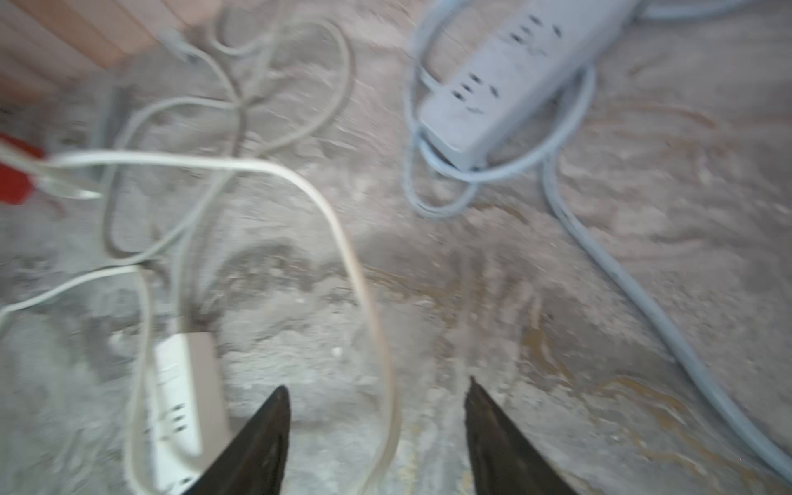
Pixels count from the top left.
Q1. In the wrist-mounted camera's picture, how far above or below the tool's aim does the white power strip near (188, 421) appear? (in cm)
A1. Down: 9.7 cm.

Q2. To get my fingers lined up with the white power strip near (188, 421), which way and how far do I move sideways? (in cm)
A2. Left: 13.2 cm.

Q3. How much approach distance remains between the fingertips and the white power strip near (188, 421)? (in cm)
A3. 5.4 cm.

